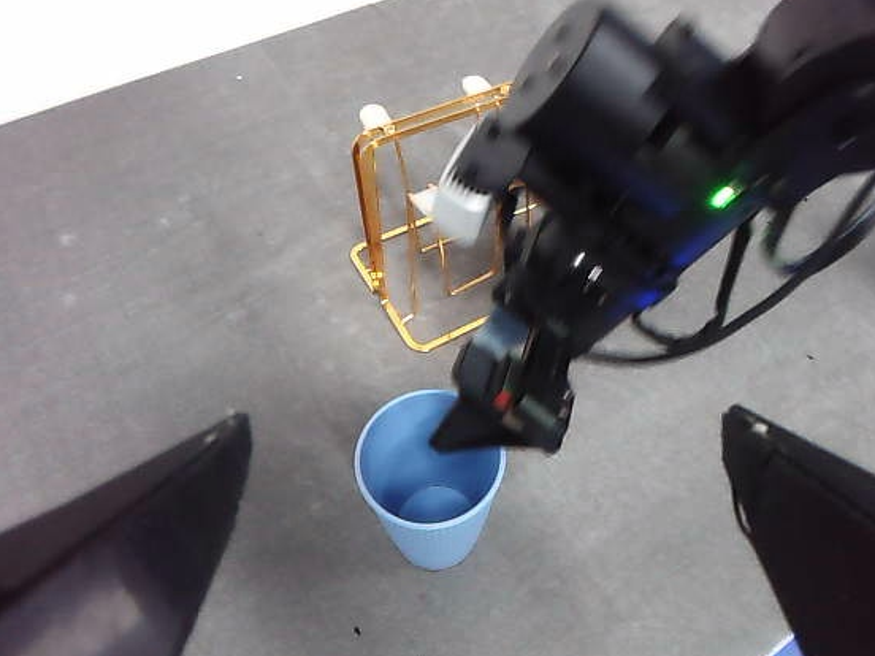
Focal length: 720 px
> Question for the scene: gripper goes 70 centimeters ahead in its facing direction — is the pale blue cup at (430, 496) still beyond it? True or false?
false
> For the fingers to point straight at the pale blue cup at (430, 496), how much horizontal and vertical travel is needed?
4 centimeters to the left and 24 centimeters down, roughly.
